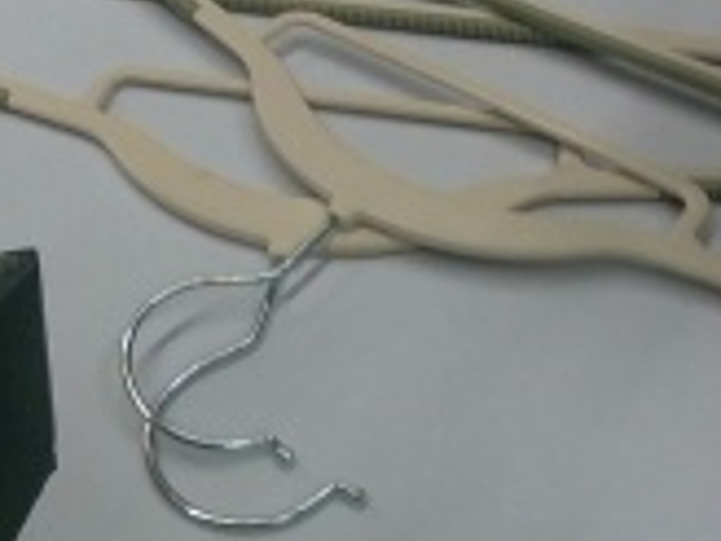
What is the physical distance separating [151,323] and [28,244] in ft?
0.154

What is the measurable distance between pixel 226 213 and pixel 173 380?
5.8 cm

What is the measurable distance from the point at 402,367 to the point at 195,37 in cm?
15.9

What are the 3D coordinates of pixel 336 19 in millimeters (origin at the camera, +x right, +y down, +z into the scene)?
(-9, -92, 348)

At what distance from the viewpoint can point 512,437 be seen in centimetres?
22.6

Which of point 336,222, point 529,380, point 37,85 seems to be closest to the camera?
point 529,380

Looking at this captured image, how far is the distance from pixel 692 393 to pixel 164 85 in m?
0.188

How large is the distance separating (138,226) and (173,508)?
0.090 metres

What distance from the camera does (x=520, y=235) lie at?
26.9cm

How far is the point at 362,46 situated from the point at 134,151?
0.092m

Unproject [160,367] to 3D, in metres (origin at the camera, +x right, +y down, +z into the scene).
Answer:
(-0.049, 0.024, 0.234)

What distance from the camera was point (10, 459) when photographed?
87 millimetres

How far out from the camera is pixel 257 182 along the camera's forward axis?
0.928 feet

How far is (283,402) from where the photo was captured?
0.749 ft

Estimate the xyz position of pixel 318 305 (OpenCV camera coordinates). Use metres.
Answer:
(-0.011, 0.009, 0.250)

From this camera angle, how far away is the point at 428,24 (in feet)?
1.121

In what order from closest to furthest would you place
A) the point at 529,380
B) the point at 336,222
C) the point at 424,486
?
the point at 424,486
the point at 529,380
the point at 336,222

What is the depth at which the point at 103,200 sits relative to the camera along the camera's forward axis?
0.274 meters

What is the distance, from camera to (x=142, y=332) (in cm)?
24.1

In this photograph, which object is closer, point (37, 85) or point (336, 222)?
point (336, 222)

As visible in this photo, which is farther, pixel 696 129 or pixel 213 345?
pixel 696 129

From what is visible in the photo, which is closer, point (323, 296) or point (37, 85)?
point (323, 296)

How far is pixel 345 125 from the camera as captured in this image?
0.999 ft
